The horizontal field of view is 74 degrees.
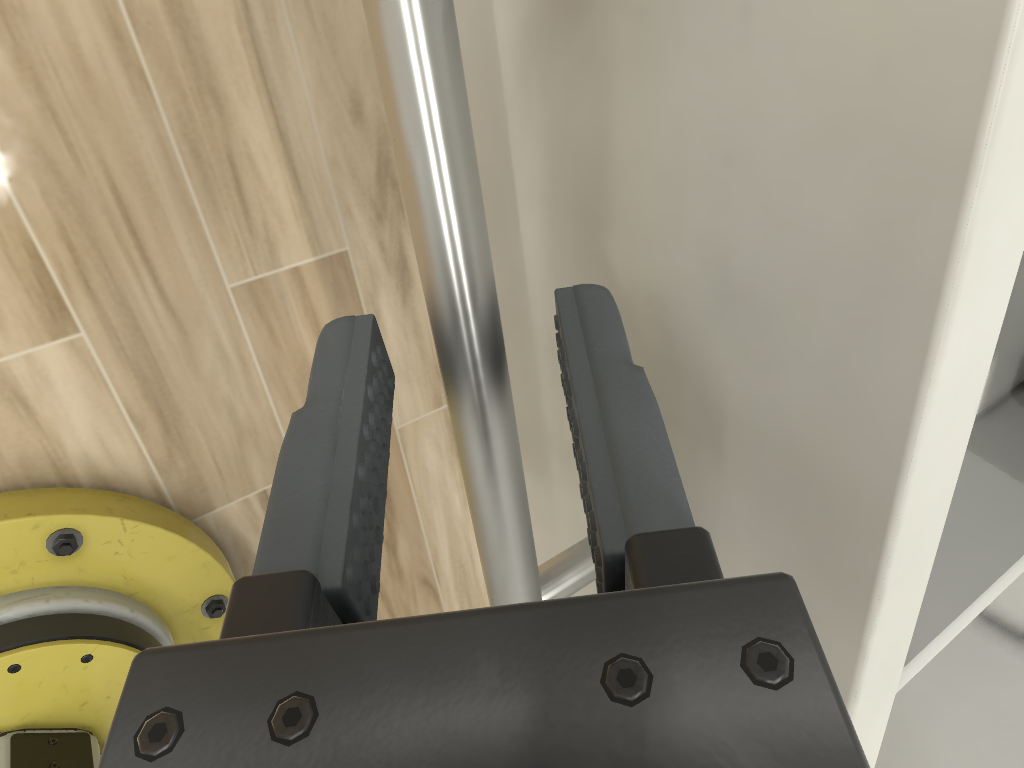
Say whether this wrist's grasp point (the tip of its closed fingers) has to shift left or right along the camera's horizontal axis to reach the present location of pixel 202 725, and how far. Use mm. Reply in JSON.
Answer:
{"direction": "left", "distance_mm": 22}

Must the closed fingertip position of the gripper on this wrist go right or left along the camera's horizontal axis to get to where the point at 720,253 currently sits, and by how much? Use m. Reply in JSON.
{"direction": "right", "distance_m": 0.042}

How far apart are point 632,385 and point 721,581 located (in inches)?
1.55

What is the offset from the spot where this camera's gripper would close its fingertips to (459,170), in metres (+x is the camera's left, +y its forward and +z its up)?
(0.000, -0.032, 0.021)

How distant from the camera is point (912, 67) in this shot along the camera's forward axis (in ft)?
0.254

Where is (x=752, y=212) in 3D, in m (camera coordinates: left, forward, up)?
(-0.037, 0.104, 0.026)

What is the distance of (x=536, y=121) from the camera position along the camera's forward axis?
142 millimetres

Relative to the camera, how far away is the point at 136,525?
0.586 meters

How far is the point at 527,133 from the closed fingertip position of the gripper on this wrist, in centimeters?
4.8

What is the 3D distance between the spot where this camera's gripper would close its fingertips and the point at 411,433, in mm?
651

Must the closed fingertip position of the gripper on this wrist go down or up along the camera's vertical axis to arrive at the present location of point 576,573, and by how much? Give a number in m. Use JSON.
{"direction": "down", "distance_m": 0.053}

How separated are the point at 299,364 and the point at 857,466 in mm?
614

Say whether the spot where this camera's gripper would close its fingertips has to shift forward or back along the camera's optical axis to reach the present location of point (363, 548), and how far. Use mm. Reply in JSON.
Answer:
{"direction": "back", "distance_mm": 35}

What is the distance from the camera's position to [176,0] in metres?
0.497

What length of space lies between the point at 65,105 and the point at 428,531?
0.564 meters

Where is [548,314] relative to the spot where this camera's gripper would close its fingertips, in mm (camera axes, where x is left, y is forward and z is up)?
(-17, 39, 8)

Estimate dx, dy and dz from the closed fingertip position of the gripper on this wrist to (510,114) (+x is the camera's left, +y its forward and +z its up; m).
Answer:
(-0.008, 0.019, 0.049)

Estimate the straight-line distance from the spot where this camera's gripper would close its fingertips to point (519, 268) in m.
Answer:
0.047

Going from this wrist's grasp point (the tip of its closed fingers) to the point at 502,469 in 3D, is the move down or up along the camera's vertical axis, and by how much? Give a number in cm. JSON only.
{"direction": "down", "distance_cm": 2.6}

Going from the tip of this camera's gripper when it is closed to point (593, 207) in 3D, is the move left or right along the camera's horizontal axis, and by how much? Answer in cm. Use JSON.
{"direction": "right", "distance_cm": 2.4}
